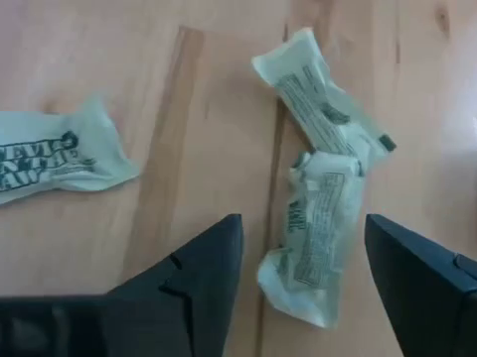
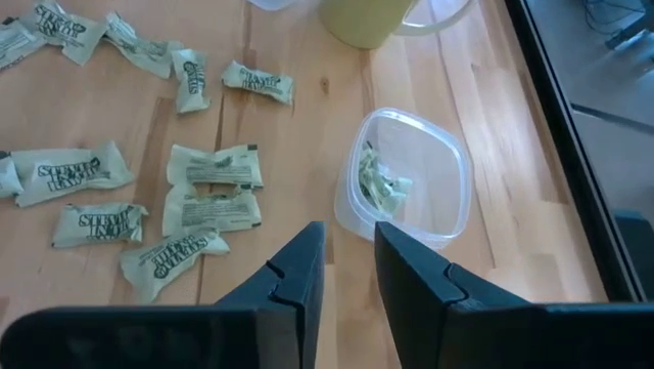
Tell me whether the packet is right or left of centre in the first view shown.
Right
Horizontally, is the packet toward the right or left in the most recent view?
Left
